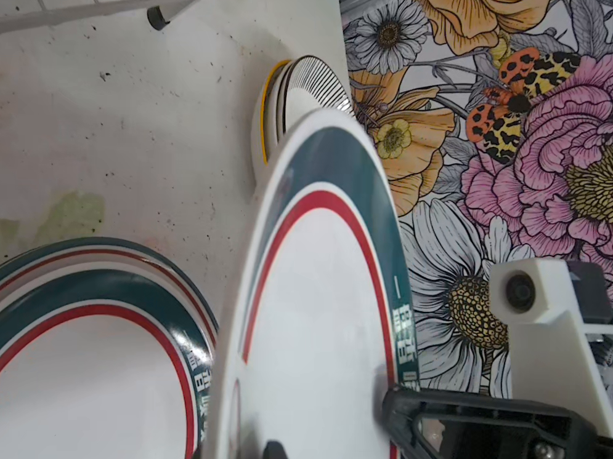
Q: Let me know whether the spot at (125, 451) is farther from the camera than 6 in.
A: Yes
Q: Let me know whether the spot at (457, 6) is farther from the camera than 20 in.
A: Yes
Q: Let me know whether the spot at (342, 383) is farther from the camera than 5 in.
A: Yes
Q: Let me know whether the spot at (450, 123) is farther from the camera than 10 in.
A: Yes
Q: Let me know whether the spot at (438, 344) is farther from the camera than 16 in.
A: Yes
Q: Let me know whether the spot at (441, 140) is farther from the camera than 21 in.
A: Yes
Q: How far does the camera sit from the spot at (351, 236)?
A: 6.7 in
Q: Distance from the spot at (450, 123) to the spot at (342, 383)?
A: 24.1 in
